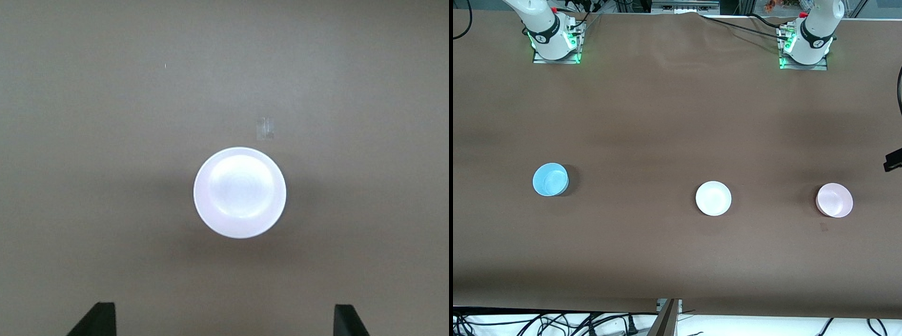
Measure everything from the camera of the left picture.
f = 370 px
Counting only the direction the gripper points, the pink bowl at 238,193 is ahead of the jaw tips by 0.362 m.
